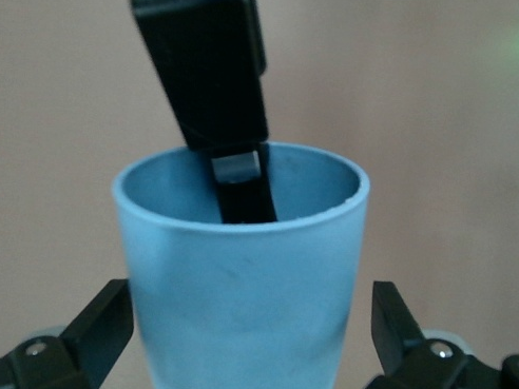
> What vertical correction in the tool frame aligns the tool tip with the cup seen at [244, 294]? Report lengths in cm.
up 2.3 cm
